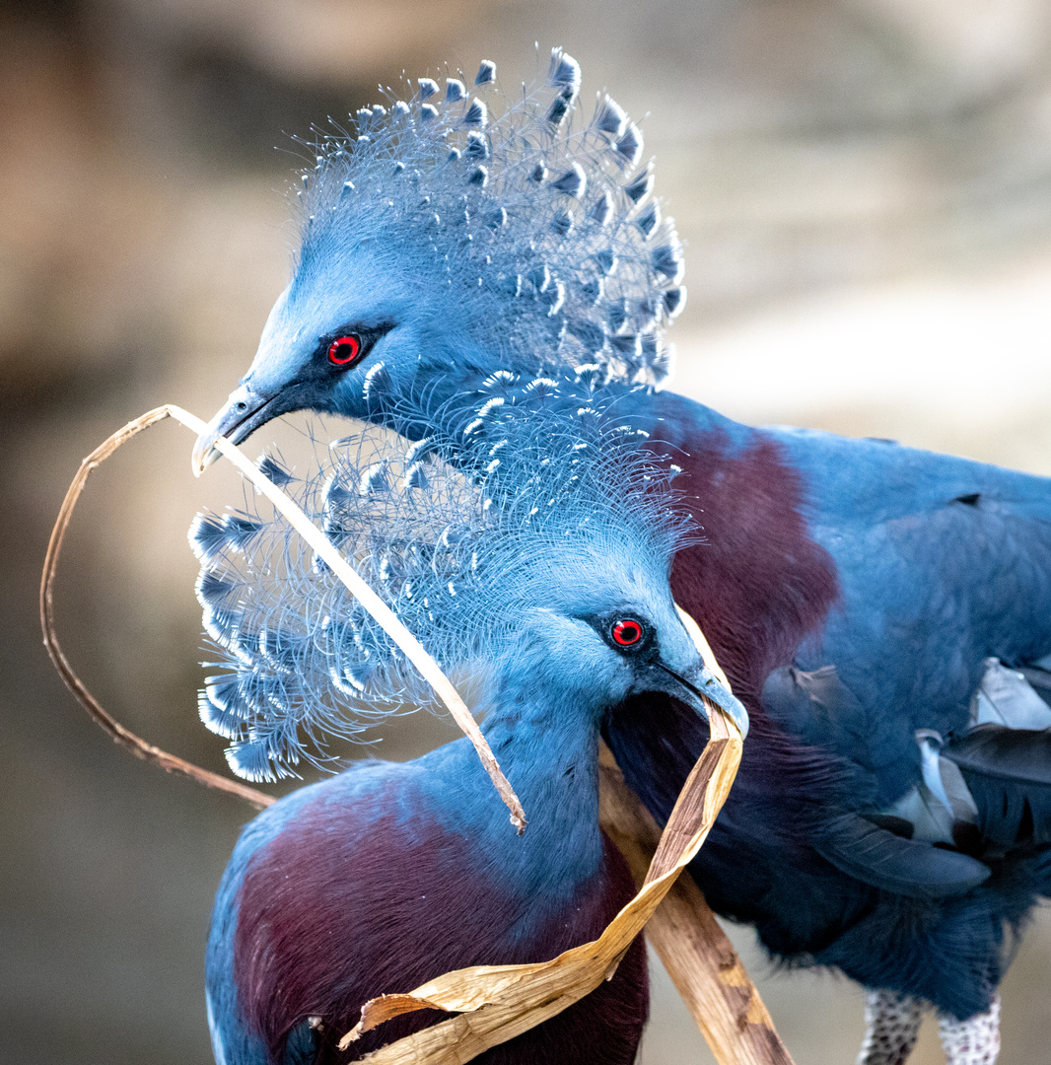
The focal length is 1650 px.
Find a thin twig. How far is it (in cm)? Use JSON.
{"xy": [321, 548], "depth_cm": 53.4}
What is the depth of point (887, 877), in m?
0.686
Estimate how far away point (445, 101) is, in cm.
62.5
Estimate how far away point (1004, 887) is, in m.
0.745
